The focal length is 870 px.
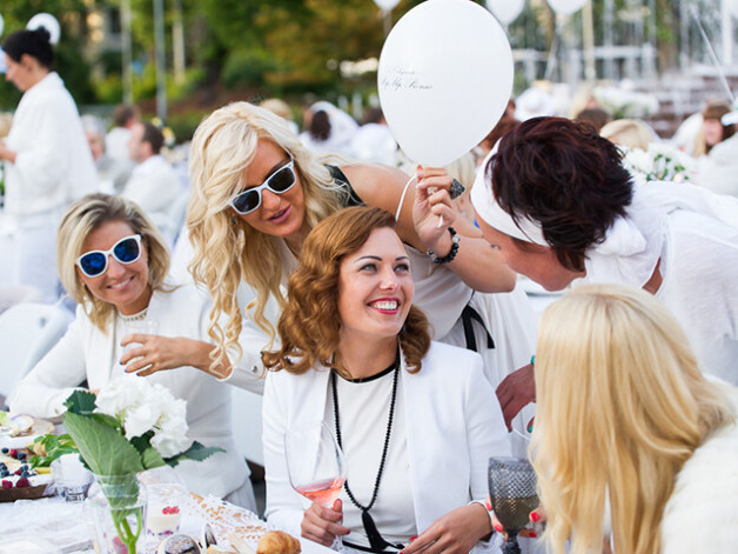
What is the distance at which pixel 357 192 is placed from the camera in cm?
279

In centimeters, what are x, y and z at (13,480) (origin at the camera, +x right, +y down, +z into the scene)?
(-101, 58, 247)

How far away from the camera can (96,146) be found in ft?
35.0

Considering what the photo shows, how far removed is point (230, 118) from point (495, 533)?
1.44 m

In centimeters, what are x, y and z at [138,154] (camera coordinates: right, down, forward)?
(-229, -121, 859)

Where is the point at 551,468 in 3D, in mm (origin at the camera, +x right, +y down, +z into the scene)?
(338, 354, 1602)

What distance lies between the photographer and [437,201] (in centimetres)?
248

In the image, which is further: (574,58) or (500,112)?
(574,58)

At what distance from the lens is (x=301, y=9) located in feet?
102

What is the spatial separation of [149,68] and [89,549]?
38.4 m

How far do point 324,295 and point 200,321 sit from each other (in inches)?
36.2

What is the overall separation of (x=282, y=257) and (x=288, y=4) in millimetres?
30129

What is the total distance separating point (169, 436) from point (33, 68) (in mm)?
4776

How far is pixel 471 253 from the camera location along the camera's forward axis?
266 cm

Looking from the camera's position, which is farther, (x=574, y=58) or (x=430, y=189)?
(x=574, y=58)

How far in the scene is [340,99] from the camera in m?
28.7

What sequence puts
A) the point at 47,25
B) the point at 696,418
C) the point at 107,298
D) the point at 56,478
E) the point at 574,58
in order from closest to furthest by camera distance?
the point at 696,418, the point at 56,478, the point at 107,298, the point at 47,25, the point at 574,58

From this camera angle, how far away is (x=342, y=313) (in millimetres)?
2494

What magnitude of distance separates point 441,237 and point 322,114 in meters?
7.63

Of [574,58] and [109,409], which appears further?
[574,58]

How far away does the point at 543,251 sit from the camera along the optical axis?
210 centimetres

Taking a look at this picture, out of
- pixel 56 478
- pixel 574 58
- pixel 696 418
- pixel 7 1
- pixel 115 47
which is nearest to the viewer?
pixel 696 418

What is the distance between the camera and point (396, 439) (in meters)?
2.42
